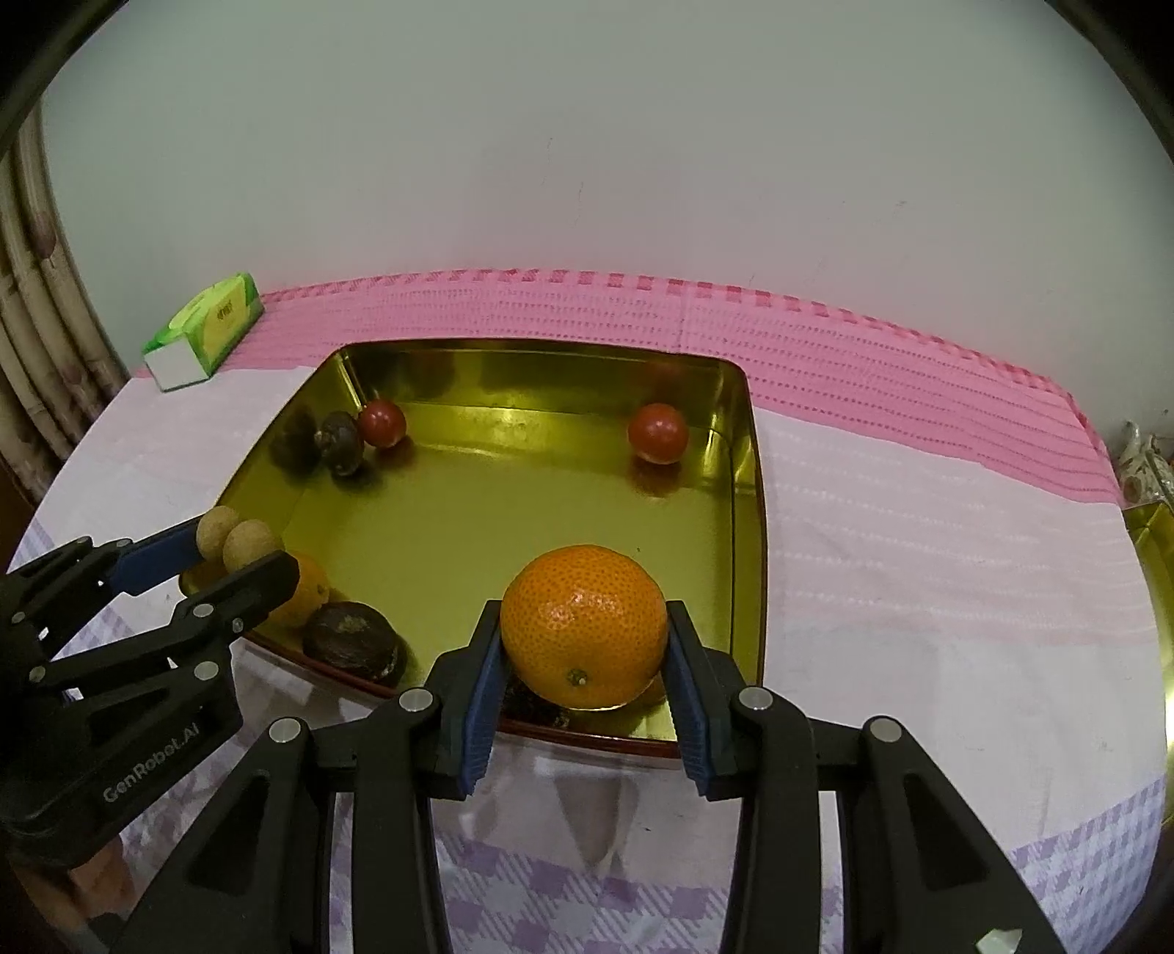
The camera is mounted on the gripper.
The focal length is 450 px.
If the frame were rotated by two half-turns, where would the dark round fruit at pixel 348,637 sit relative to the red tomato at pixel 658,435, right or left?
a) right b) left
Answer: b) left
If a cover slid in from the right edge of the image, would the dark round fruit at pixel 348,637 be hidden before or after the red tomato at pixel 658,435?
a) before b) after
Answer: b) after
Would a line sliding down from the top of the photo reach the dark round fruit at pixel 348,637 before the red tomato at pixel 658,435?
a) no b) yes
Answer: a) no
